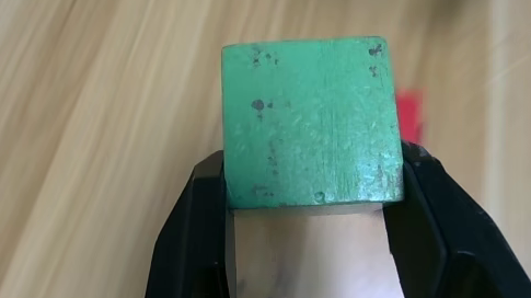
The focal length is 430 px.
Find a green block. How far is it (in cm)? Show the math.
Position in the image: (311, 139)
Edges: (223, 127), (396, 118)
Apparent size = √((396 − 223)² + (127 − 118)²) = 173 px
Physical size ≈ 4.5 cm
Distance from the camera = focal length × physical size / apparent size = 430 × 4.5 / 173 = 11.2 cm
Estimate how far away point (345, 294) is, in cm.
19.5
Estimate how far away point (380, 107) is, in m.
0.11
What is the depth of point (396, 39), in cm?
24.9
